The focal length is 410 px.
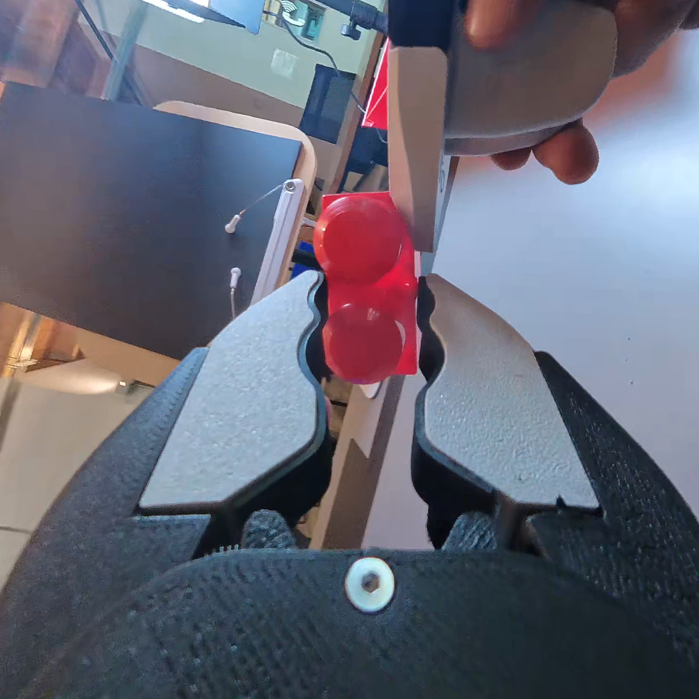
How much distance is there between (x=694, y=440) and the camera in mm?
135

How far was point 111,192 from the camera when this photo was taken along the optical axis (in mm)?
509

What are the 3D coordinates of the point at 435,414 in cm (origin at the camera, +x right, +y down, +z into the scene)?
(1.7, 1.2, 7.9)

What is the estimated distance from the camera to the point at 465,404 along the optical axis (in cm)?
8.0

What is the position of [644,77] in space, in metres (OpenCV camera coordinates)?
(0.151, -0.139, 0.184)

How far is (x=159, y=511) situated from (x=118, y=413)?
16.298 feet

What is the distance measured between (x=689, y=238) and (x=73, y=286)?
0.606m

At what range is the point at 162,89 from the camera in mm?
4321

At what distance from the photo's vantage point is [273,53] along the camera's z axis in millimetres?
4284

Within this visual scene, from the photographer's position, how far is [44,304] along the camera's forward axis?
53.2cm

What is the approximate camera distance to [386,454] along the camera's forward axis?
1.349 ft

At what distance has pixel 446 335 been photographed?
0.097 meters

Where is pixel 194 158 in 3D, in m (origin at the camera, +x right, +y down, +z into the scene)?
(-0.187, -0.236, 0.483)

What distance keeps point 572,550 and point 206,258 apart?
48.8 centimetres

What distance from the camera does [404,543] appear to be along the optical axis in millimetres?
327
